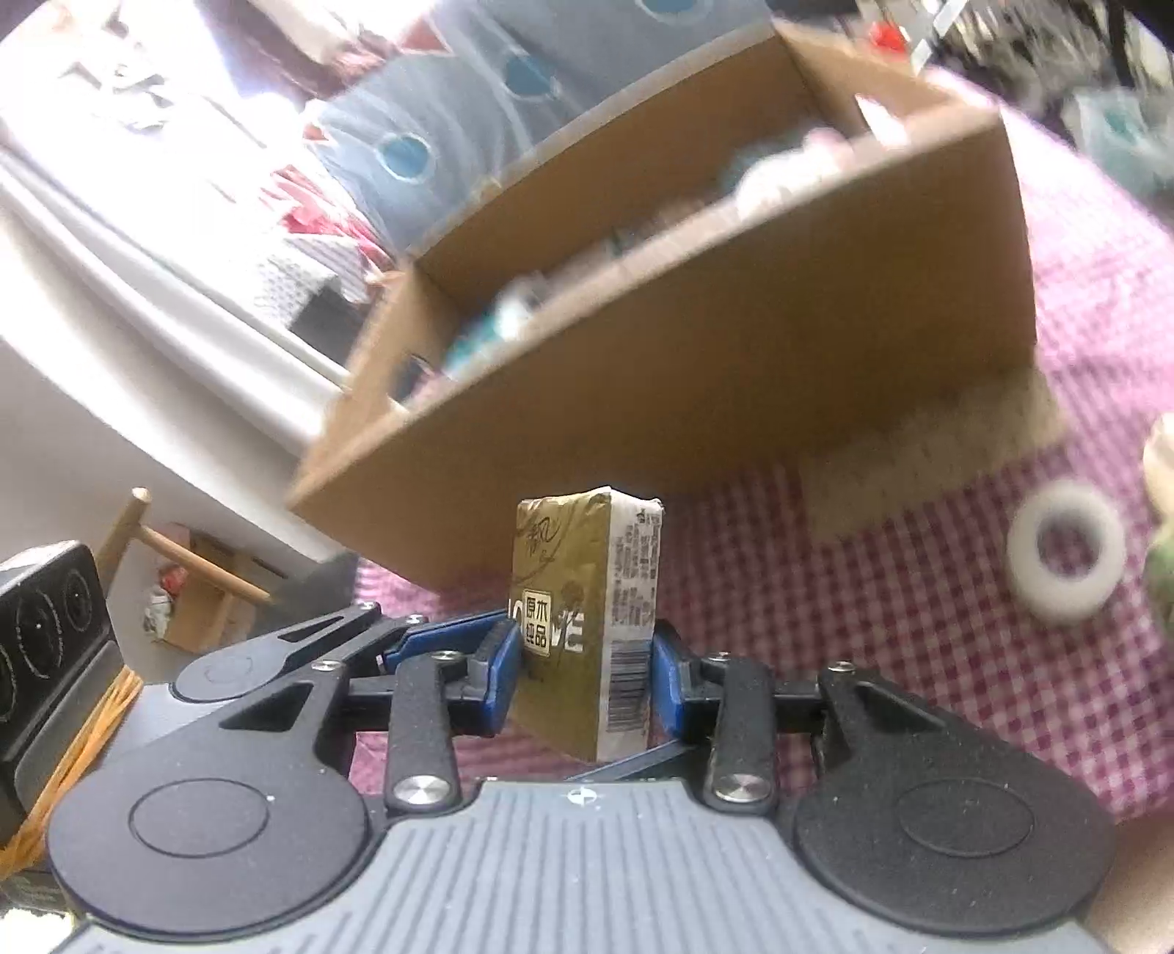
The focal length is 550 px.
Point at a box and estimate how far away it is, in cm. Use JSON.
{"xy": [585, 551], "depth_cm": 13.0}
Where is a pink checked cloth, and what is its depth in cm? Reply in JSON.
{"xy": [910, 597], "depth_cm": 17.2}
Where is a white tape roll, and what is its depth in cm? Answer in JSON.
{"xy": [1049, 511], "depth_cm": 14.0}
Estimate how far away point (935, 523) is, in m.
0.178
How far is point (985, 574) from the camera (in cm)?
15.6
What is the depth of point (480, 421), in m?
0.224
